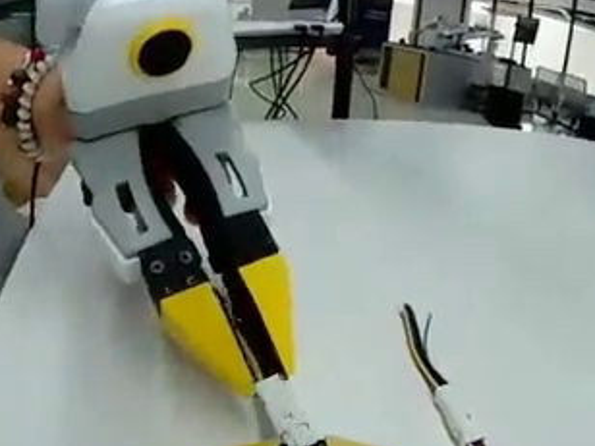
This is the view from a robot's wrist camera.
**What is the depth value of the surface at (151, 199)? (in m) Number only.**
0.164

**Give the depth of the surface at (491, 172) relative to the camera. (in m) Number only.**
0.489

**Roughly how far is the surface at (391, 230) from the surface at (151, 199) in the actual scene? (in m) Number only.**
0.212

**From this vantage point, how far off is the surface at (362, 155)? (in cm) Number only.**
49.5

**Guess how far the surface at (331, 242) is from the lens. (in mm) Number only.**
304

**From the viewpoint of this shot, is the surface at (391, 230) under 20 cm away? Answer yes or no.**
no

